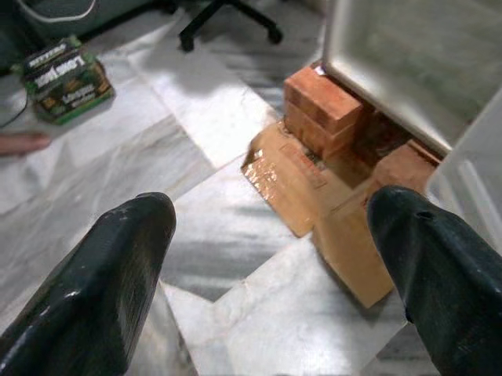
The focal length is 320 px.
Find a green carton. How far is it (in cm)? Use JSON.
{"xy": [67, 78], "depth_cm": 103.2}
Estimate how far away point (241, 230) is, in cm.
86.6
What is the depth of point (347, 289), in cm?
76.4
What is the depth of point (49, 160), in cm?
105.9
